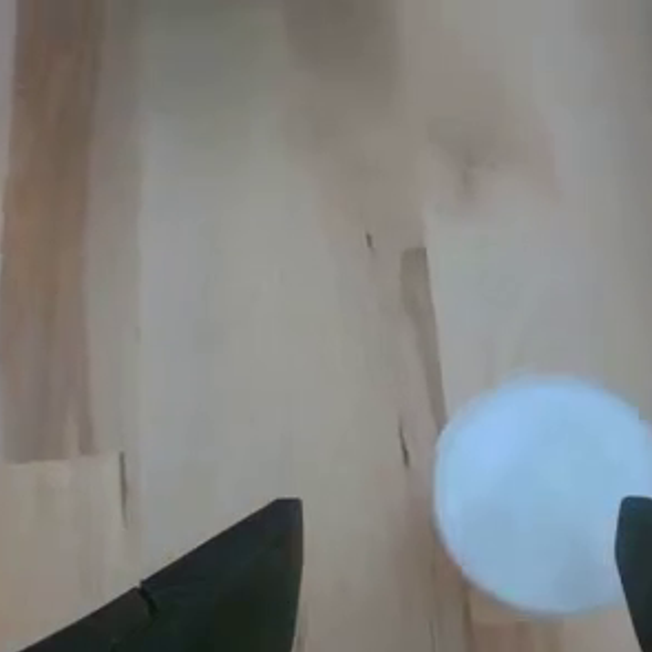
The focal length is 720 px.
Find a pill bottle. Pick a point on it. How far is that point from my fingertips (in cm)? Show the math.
Where the fingertips would meet: pixel (465, 524), depth ≈ 10.9 cm
Pill bottle: pixel (551, 491), depth ≈ 13.3 cm
Forward = object depth − fingertip depth = 13.3 − 10.9 = 2.4 cm
Right of the fingertips ≈ 1.8 cm
Down from the fingertips ≈ -0.2 cm
Distance = √(forward² + right² + down²) = √(2.4² + 1.8² + (-0.2)²) = 3.0 cm
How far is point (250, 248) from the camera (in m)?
0.223
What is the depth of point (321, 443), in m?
0.204
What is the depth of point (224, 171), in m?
0.231
